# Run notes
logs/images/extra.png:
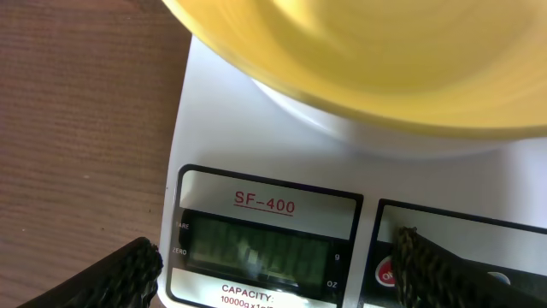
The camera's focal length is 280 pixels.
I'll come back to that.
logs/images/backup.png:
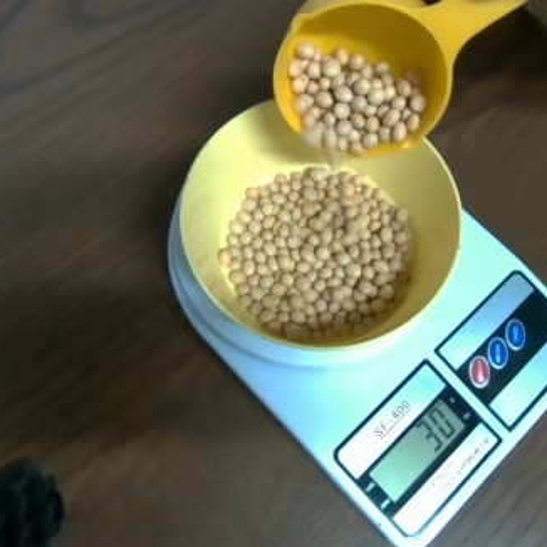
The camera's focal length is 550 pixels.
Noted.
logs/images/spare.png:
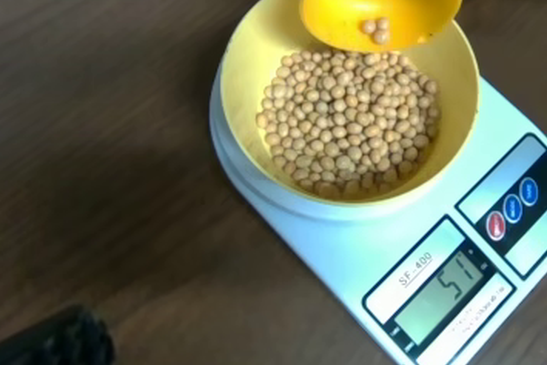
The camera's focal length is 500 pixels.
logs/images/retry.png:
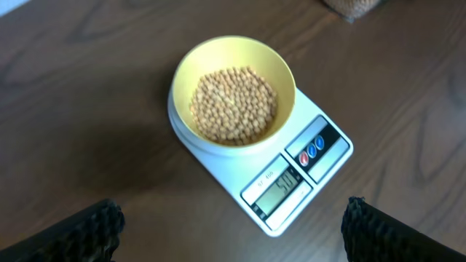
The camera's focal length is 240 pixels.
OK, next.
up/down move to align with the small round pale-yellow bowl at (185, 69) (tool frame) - up 0.9 in
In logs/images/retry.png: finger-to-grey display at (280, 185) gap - 7.2 in
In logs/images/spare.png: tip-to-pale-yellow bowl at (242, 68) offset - left 2.1 in, up 0.2 in, forward 6.8 in
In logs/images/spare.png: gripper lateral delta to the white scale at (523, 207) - right 4.0 in
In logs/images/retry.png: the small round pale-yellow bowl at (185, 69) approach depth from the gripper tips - 7.1 in
